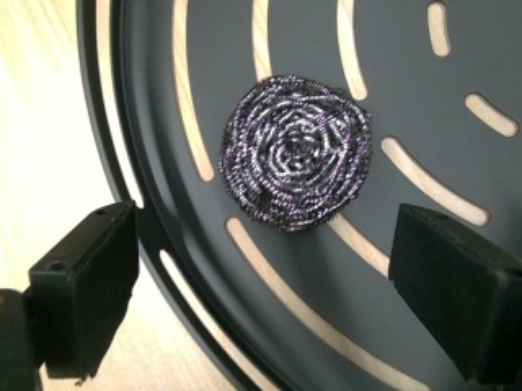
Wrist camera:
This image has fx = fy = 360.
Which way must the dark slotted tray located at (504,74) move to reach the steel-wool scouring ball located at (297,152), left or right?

left

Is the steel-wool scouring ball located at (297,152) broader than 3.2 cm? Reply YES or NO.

YES

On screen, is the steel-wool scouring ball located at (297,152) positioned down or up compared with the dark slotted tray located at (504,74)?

down

